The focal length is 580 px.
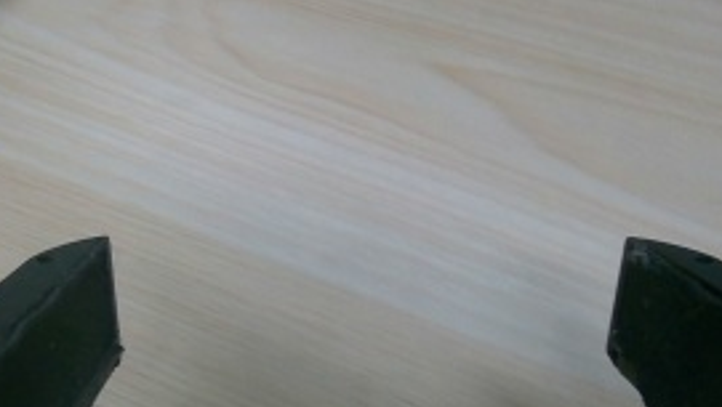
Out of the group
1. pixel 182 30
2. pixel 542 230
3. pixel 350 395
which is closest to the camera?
pixel 350 395

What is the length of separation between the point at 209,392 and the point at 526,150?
95mm

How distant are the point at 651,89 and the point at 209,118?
0.117 metres

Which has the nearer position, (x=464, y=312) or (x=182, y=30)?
(x=464, y=312)

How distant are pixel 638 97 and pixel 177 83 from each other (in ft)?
0.404

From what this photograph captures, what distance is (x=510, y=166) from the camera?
14.6 centimetres

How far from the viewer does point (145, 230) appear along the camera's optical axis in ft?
0.443

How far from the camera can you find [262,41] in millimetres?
166

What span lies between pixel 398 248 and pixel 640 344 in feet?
0.191

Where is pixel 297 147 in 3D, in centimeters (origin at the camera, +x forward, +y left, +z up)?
(14.8, 1.7, 1.4)

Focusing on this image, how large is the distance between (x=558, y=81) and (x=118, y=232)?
0.120m

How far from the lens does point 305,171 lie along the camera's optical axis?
14.4cm

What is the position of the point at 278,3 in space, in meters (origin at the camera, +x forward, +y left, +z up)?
(0.175, 0.025, 0.060)

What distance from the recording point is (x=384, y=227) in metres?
0.137

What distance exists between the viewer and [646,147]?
0.150m

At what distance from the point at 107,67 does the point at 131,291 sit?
0.070 metres

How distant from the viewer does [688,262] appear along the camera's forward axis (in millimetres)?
83

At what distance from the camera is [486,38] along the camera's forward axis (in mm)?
168

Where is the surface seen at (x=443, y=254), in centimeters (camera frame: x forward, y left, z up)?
(13.4, -1.9, -1.2)

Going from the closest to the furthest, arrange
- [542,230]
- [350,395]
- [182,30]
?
[350,395], [542,230], [182,30]

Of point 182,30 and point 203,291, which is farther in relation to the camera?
point 182,30

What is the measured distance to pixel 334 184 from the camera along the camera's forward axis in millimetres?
142

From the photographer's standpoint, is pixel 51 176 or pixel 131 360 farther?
pixel 51 176
